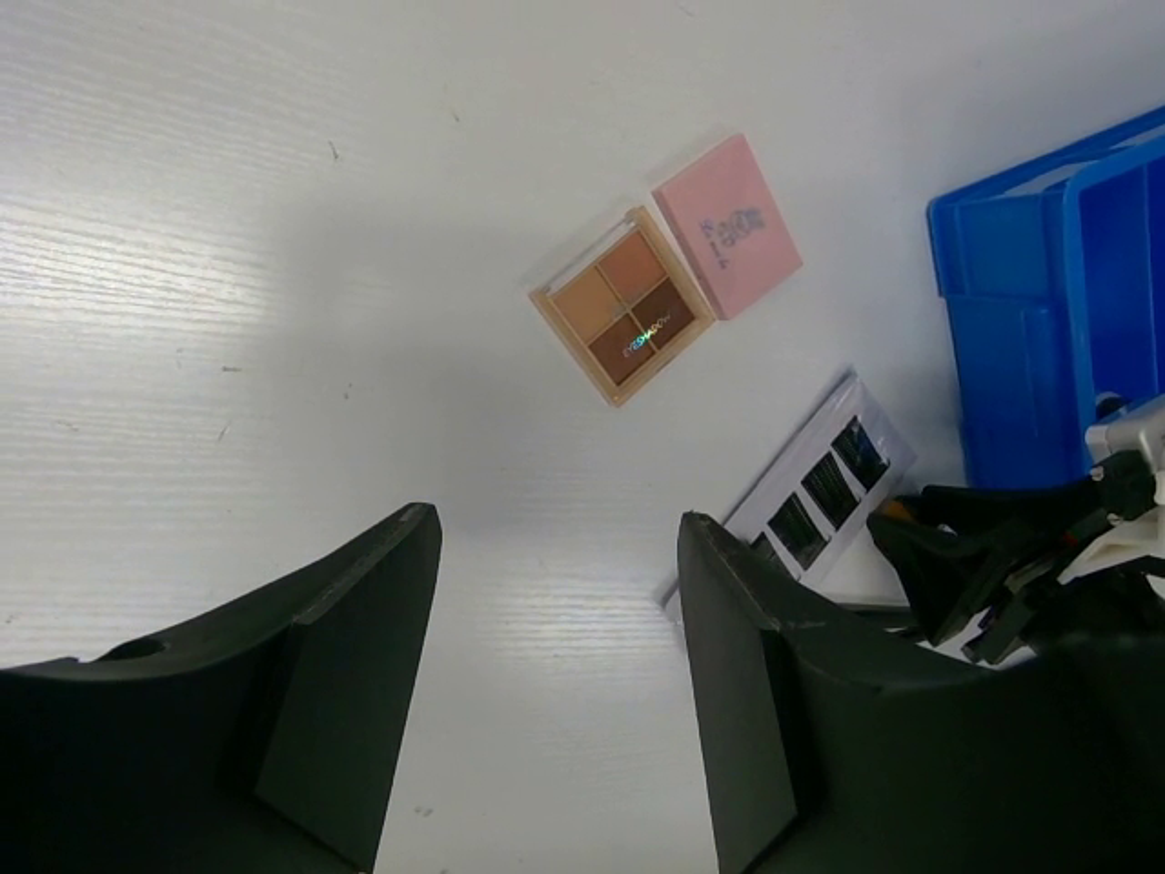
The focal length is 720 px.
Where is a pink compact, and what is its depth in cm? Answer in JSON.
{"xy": [721, 213], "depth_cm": 34.4}
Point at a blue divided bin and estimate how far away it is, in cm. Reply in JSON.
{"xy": [1049, 246], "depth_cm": 33.9}
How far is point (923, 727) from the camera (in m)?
0.046
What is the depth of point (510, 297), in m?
0.320
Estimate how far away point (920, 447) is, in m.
0.429
